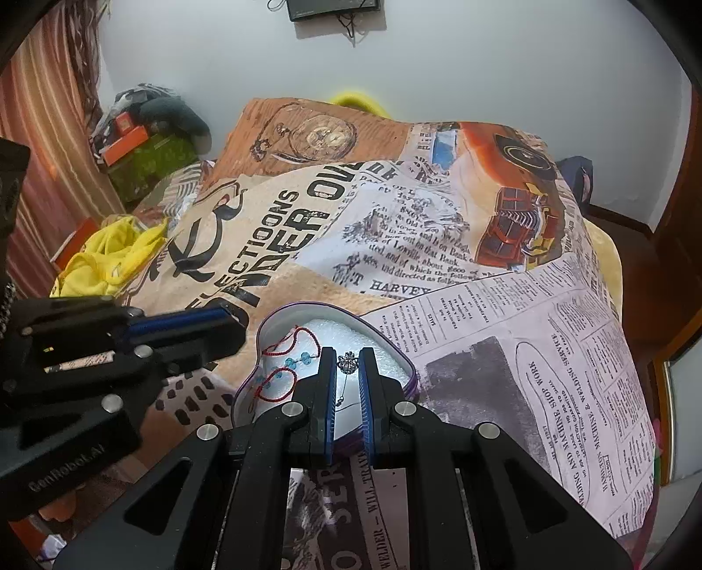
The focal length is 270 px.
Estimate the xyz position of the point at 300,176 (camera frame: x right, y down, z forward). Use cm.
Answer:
(-4.9, -13.4, 29.9)

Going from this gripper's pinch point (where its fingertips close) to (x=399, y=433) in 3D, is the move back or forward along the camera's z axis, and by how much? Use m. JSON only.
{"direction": "back", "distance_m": 0.058}

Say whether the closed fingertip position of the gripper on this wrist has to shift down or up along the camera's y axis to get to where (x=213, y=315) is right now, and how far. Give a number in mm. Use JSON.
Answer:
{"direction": "up", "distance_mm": 25}

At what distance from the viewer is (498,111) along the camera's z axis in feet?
2.956

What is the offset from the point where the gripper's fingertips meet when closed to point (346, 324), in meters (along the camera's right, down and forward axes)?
(0.001, -0.015, 0.038)

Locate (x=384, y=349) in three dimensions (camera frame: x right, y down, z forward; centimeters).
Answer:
(2.3, 3.3, 14.9)

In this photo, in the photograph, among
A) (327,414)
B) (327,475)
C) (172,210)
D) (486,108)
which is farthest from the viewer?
(486,108)

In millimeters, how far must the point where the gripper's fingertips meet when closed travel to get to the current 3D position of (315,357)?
34

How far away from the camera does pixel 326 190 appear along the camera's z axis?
281mm

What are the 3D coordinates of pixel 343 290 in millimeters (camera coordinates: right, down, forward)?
(1, 0, 217)

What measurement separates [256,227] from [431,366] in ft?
0.710

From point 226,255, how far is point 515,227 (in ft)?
1.018

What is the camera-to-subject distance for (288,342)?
16.8 cm

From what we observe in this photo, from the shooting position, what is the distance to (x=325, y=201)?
10.79 inches

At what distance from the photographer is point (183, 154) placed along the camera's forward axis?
1.305 metres

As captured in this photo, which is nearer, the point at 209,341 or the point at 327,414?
the point at 327,414

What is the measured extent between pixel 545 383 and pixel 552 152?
145.1 centimetres

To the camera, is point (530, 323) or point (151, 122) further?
point (151, 122)

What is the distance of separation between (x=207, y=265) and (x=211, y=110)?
1.533 meters

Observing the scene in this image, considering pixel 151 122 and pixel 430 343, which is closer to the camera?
pixel 430 343

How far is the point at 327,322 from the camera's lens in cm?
17.2

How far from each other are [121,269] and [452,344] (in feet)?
1.850

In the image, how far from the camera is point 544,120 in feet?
2.723

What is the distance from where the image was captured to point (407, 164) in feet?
1.208

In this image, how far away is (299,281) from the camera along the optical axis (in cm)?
20.8

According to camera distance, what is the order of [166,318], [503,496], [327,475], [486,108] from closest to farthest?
[503,496], [166,318], [327,475], [486,108]

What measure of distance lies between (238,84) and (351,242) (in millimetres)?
1459
